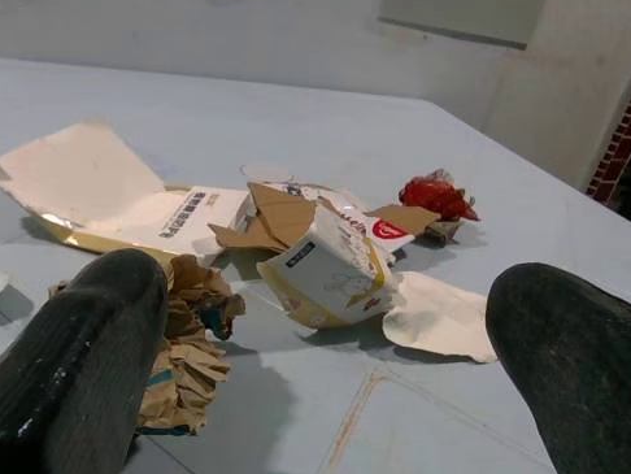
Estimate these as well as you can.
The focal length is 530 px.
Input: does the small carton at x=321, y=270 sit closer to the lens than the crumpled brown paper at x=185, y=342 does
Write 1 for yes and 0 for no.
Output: 0
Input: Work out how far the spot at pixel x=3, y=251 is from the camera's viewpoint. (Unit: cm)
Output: Along the camera's viewing axis, the spot at pixel x=3, y=251 is 29.2 centimetres out.
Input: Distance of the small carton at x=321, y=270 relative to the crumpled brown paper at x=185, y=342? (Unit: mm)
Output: Going straight from the crumpled brown paper at x=185, y=342 to the small carton at x=321, y=270 covers 87 millimetres.
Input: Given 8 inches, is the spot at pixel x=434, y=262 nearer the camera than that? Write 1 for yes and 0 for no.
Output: 0
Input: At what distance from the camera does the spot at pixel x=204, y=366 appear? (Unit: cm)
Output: In this image, the depth of the spot at pixel x=204, y=366 is roughly 16.5 centimetres.
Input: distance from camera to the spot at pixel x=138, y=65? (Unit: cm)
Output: The spot at pixel x=138, y=65 appears at a camera distance of 83.5 centimetres.
